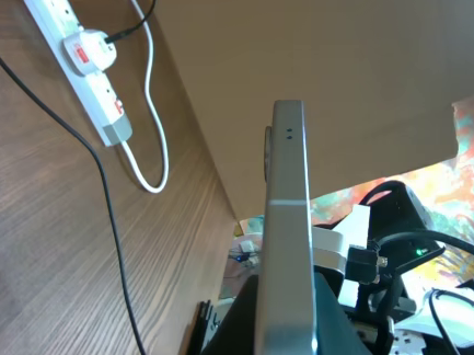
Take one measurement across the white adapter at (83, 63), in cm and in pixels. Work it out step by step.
Actual size ≈ 6.8 cm
Edges: (66, 74), (113, 47)
Apparent size = sqrt((113 - 66)^2 + (74 - 47)^2) = 54 px
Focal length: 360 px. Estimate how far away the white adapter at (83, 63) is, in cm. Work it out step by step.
Distance = focal length * actual size / apparent size = 360 * 6.8 / 54 = 45.3 cm
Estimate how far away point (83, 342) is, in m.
0.365
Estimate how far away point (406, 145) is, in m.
0.960
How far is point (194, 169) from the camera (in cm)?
80.6
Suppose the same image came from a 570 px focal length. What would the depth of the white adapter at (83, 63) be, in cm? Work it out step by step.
Distance = focal length * actual size / apparent size = 570 * 6.8 / 54 = 71.8 cm
